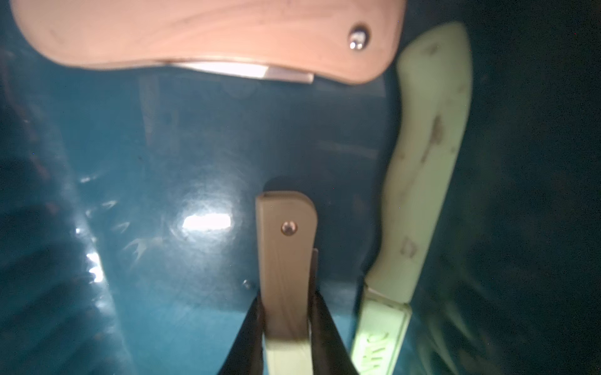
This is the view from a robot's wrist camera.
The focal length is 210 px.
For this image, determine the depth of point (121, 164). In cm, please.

approx. 7.5 centimeters

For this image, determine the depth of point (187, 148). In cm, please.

approx. 7.4 centimeters

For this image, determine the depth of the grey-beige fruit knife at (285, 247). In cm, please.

approx. 7.6 centimeters

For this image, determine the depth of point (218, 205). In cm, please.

approx. 8.2 centimeters

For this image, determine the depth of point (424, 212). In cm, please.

approx. 7.0 centimeters

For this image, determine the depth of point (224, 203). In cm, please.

approx. 8.2 centimeters

